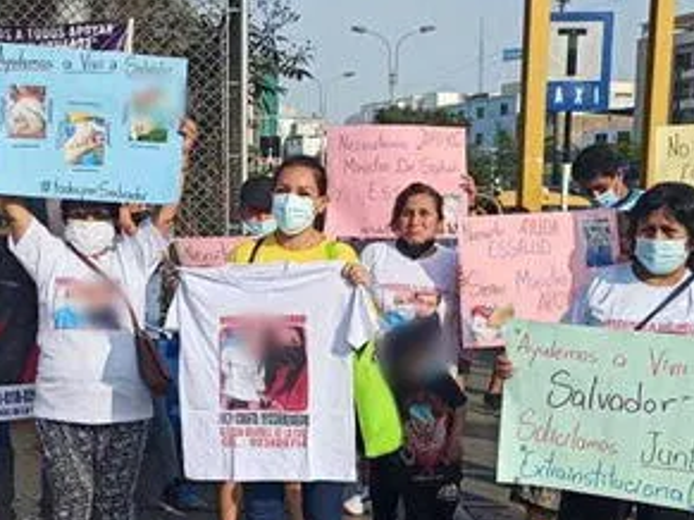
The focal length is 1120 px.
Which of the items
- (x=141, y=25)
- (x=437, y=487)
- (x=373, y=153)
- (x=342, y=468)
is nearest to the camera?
(x=342, y=468)

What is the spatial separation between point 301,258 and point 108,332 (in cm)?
83

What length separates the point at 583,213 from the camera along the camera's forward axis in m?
5.08

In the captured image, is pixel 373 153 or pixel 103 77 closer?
pixel 103 77

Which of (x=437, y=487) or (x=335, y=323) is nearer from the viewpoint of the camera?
(x=335, y=323)

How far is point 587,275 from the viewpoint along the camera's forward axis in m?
5.13

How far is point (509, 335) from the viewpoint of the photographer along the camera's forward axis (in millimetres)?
4087

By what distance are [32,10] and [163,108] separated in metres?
2.76

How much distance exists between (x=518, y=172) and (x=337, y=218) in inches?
57.8

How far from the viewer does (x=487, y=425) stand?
845cm

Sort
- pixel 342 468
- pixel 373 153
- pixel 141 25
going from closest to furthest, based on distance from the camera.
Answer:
1. pixel 342 468
2. pixel 373 153
3. pixel 141 25

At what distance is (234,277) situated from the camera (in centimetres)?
409

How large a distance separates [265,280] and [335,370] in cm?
41

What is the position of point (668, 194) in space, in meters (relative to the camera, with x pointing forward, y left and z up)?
(3.91, -1.06, 0.22)

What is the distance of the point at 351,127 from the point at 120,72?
1.49 meters

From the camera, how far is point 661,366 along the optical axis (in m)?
3.89

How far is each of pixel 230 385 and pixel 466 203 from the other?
2.33m

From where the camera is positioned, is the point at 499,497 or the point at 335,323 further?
the point at 499,497

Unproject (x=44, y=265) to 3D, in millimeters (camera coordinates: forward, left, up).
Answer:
(4355, 1197, -22)

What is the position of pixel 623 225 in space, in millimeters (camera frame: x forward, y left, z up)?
(5082, -1189, 148)

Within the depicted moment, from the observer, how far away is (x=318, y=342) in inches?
159

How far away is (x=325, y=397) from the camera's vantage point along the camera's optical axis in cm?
406

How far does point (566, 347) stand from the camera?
3996 millimetres
